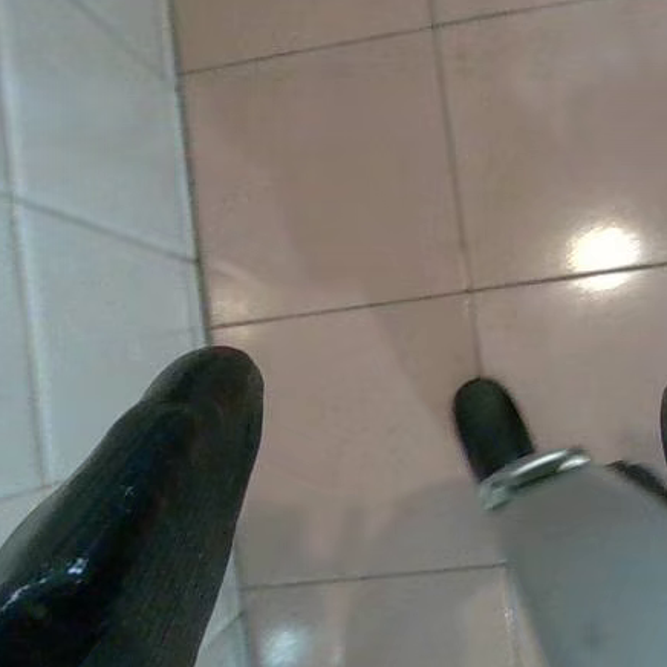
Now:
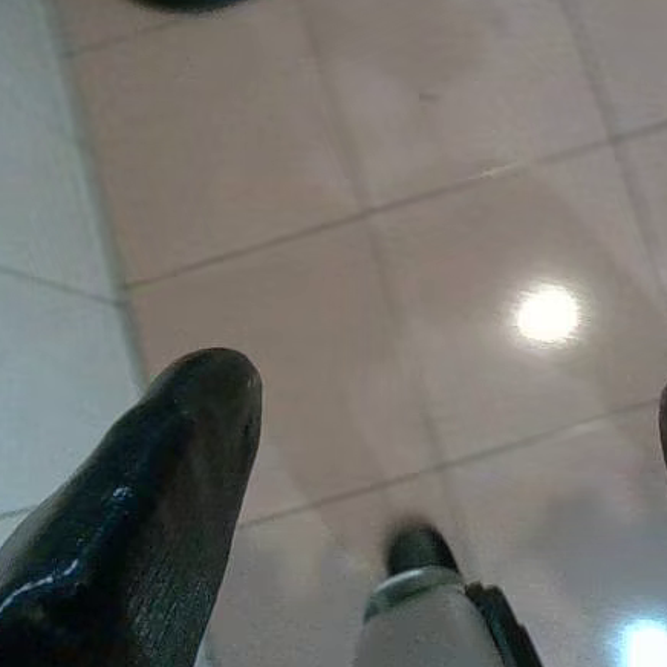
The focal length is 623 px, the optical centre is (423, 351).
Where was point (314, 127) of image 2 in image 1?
out of view
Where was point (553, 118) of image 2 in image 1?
out of view
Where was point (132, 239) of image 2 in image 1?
[197, 12]
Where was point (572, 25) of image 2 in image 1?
out of view
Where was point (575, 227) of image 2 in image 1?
[655, 54]
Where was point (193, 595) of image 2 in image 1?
on the gripper
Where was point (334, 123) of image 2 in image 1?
out of view
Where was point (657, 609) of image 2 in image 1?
out of view
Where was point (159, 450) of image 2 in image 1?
on the gripper
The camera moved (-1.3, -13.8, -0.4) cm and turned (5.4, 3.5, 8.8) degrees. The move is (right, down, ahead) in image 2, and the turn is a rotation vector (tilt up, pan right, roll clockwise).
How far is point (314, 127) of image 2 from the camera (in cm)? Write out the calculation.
Same point in image 1: out of view, so can't triangulate
Depth ~ 70.2 cm
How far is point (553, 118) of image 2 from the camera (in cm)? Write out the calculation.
Same point in image 1: out of view, so can't triangulate
Depth ~ 68.6 cm
